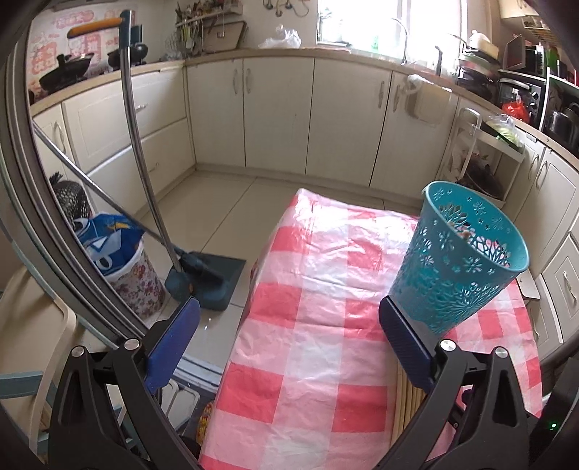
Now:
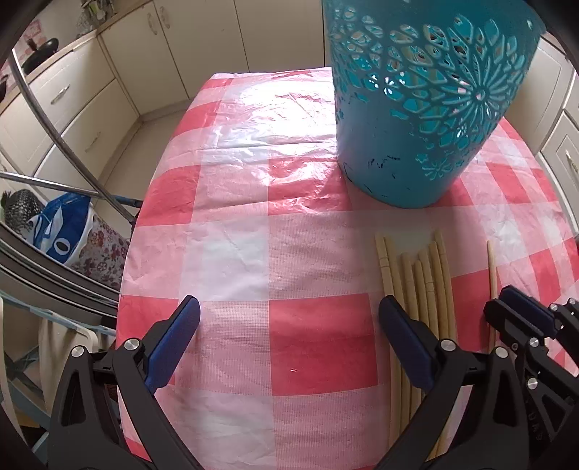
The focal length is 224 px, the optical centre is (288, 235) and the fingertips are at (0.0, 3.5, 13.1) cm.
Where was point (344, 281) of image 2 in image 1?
[377, 379]
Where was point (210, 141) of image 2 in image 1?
[307, 270]
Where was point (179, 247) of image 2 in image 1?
[285, 343]
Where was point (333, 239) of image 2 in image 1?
[375, 357]
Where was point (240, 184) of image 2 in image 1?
[328, 312]
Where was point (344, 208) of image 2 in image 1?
[383, 339]
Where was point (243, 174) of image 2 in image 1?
[330, 305]
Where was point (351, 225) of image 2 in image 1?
[385, 350]
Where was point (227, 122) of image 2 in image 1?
[318, 254]
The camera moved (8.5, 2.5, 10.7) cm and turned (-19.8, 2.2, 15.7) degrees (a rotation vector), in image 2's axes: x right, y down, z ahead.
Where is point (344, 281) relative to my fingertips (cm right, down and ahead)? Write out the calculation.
Same point in image 1: (377, 379)
Lens distortion: too large to triangulate
Depth by eye ≈ 12.5 cm
Right of the camera ≈ 3.3 cm
Down from the camera ≈ 2.7 cm
Offset = (right, down, depth) - fingertips = (3.3, 2.7, 12.5) - (0.0, 3.5, 13.1) = (3.3, -0.8, -0.6) cm
Between the fingers? maybe
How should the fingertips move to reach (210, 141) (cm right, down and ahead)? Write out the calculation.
Same point in image 1: (307, 270)
Lens distortion: too large to triangulate
Depth by eye ≈ 18.9 cm
Right of the camera ≈ -7.4 cm
Down from the camera ≈ -8.9 cm
Offset = (right, down, depth) - fingertips = (-7.4, -8.9, 18.9) - (0.0, 3.5, 13.1) = (-7.4, -12.4, 5.8) cm
Between the fingers? no
